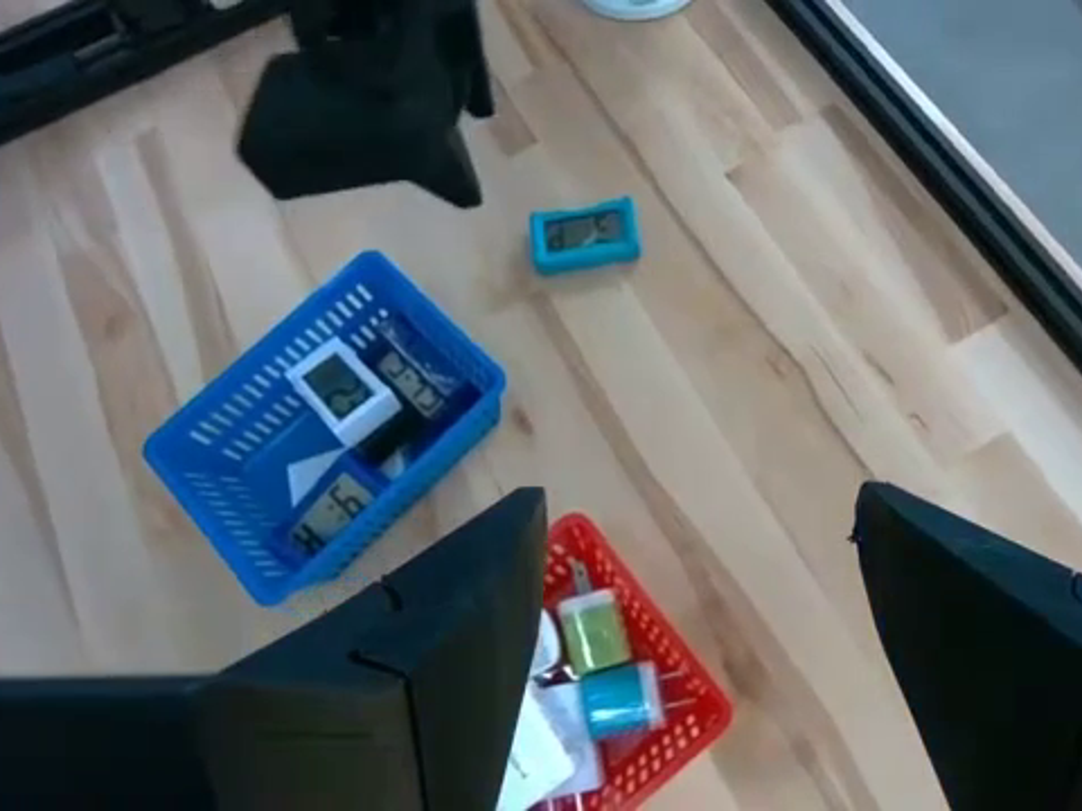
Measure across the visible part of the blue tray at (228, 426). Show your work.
Real size: about 15.3 cm
Edges: (208, 536), (452, 322)
Apparent size = sqrt((452 - 208)^2 + (536 - 322)^2) = 325 px
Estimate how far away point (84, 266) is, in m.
0.47
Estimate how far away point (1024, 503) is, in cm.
37.9
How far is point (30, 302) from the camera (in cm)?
45.9
